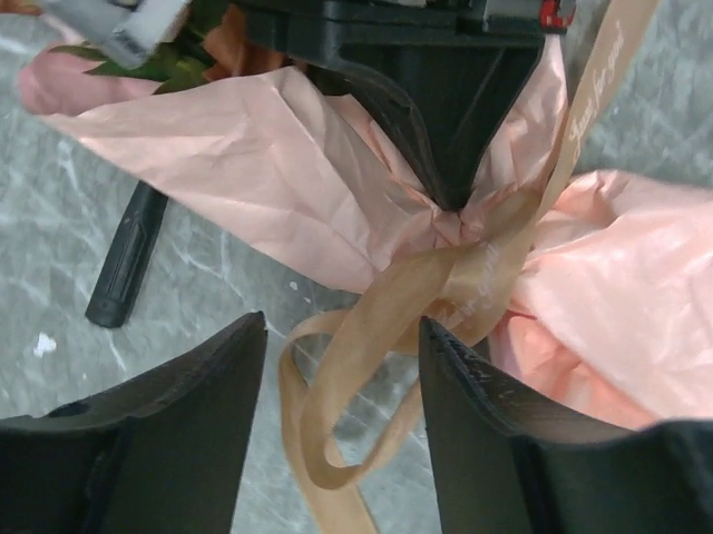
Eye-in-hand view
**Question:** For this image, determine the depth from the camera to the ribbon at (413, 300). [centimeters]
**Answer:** The ribbon at (413, 300) sits about 19 cm away.

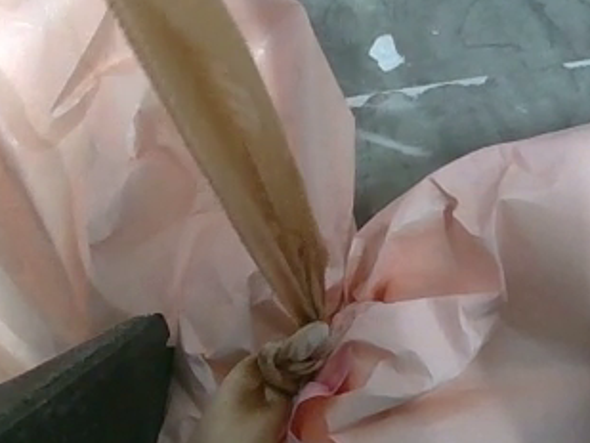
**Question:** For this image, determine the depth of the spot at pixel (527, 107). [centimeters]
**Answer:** The spot at pixel (527, 107) sits about 17 cm away.

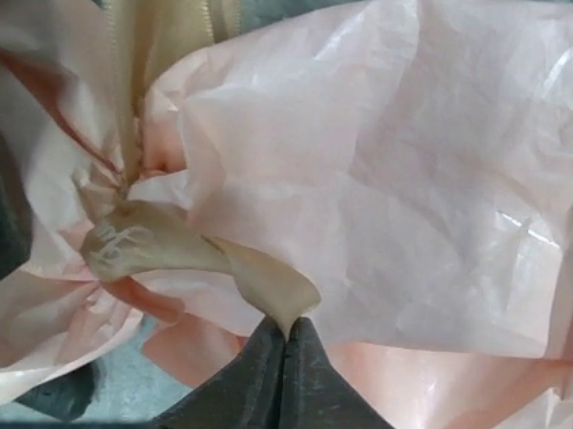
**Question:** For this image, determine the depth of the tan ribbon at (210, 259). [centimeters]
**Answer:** The tan ribbon at (210, 259) sits about 16 cm away.

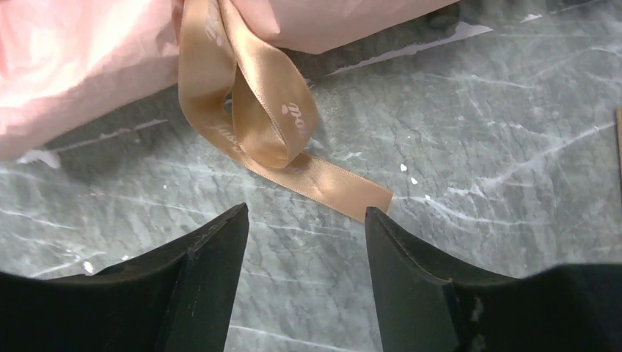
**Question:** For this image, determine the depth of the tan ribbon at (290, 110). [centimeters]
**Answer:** The tan ribbon at (290, 110) sits about 15 cm away.

